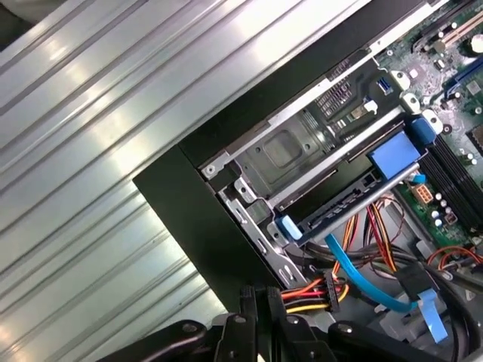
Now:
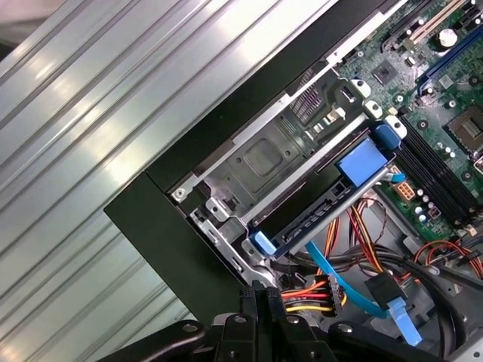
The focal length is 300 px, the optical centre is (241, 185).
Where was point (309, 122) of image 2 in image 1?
[333, 117]
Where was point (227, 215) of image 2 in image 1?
[254, 196]
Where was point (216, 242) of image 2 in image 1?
[242, 222]
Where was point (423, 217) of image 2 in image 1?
[439, 222]
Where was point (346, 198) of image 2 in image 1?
[373, 191]
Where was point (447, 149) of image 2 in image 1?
[469, 156]
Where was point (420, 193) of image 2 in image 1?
[438, 197]
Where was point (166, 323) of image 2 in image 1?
[171, 307]
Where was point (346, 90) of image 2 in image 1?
[383, 82]
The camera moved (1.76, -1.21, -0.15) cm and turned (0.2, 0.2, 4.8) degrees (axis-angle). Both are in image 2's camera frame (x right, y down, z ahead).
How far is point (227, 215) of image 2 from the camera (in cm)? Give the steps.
Same point in image 1: (254, 196)
Lens distortion: small
Corrected for the turn = (254, 196) rotated by (-0.2, -0.2, -4.8) degrees = (254, 196)
Disparity in x = 254 - 227 = 27 px
Pixels from centre = 254 - 241 = 13 px
Depth = (focal length × move right - pixels from centre × move ahead) / disparity = (300 × 1.76 - 13 × (-0.15)) / 27 = (528 - (-1.95)) / 27 = 529.95 / 27 = 19.6 cm
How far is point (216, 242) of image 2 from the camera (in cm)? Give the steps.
Same point in image 1: (242, 222)
Lens distortion: small
Corrected for the turn = (242, 222) rotated by (-0.2, -0.2, -4.8) degrees = (244, 223)
Disparity in x = 244 - 216 = 28 px
Pixels from centre = 244 - 241 = 3 px
Depth = (focal length × move right - pixels from centre × move ahead) / disparity = (300 × 1.76 - 3 × (-0.15)) / 28 = (528 - (-0.45)) / 28 = 528.45 / 28 = 18.9 cm
